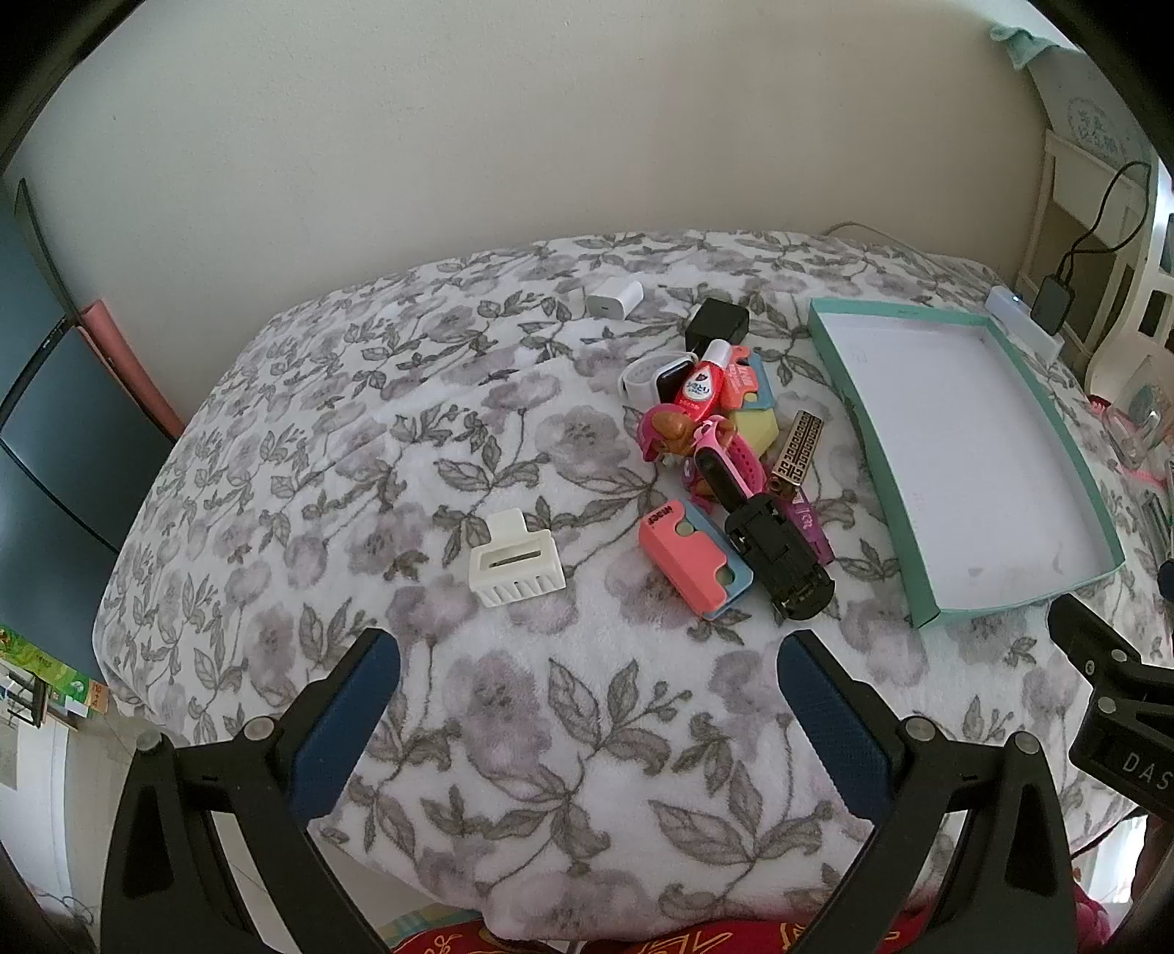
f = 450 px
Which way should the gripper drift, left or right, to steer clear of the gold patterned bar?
left
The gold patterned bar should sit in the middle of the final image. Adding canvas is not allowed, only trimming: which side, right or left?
left
